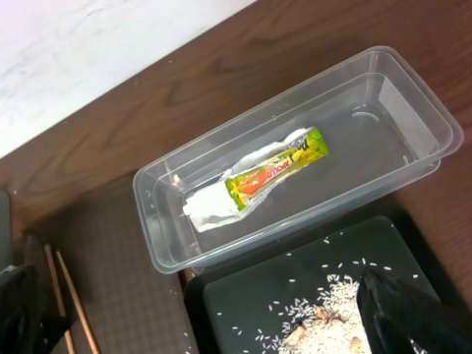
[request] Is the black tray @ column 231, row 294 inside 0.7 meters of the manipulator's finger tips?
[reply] Yes.
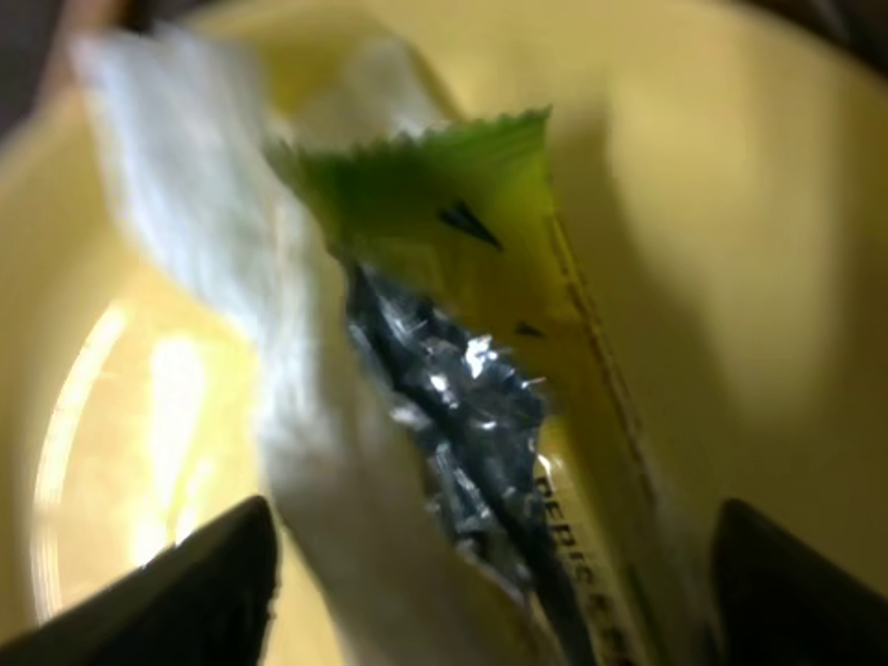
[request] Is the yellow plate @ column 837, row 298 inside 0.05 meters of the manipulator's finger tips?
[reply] No.
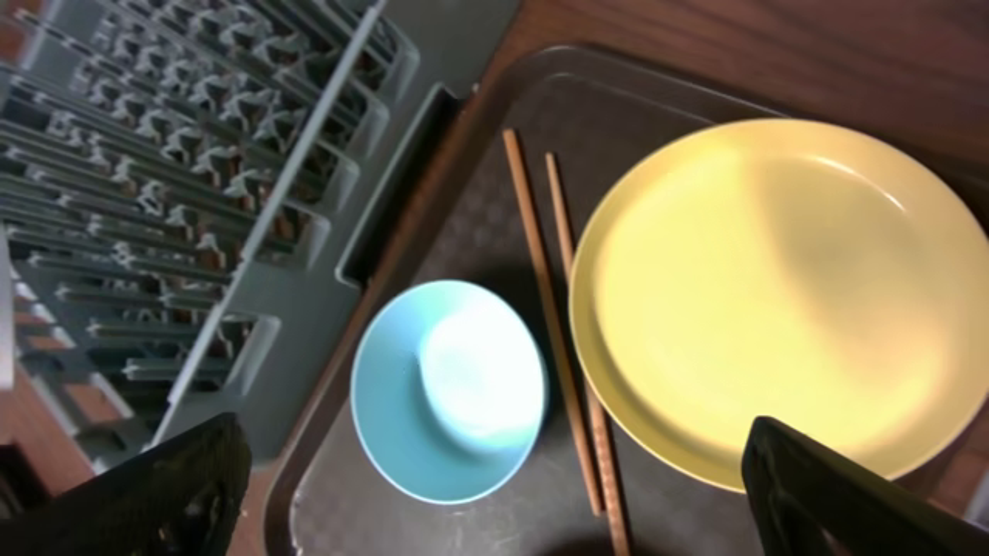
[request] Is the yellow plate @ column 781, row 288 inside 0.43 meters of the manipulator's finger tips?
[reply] Yes.
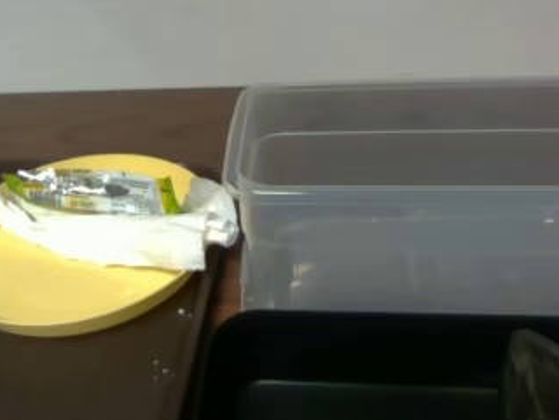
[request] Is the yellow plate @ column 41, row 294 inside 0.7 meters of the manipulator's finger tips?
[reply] Yes.
